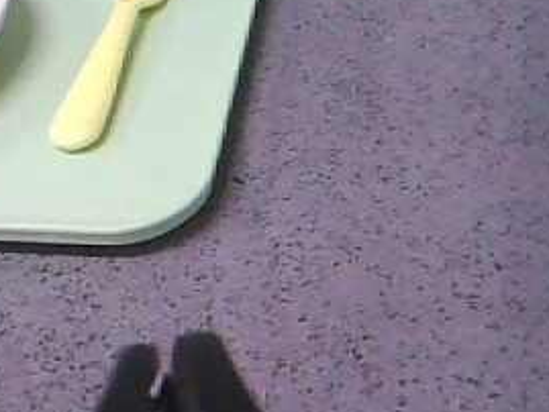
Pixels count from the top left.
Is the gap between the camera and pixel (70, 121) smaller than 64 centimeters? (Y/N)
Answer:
Y.
